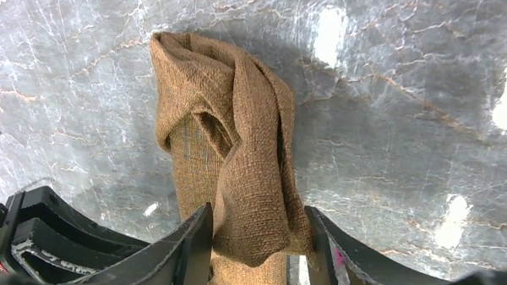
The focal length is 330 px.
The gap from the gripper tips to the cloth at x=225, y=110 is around 1.9 in.
